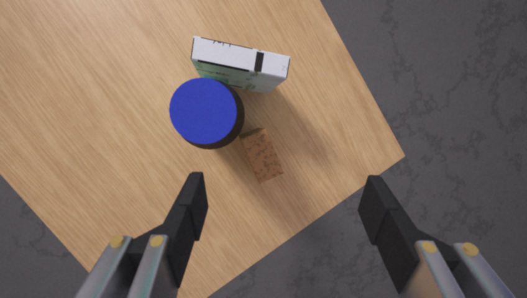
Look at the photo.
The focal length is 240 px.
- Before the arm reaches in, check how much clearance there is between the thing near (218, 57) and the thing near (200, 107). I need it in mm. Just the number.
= 10
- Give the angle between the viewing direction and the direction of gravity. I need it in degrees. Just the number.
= 10
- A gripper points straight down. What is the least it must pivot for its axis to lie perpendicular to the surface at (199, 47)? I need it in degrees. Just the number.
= 0
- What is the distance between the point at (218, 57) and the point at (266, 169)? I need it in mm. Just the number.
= 91
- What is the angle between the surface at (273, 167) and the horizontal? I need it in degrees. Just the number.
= 0
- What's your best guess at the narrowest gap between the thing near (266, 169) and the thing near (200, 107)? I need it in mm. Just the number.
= 6
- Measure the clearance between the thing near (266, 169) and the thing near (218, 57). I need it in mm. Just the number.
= 35
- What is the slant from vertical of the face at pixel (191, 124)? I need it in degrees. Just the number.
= 90
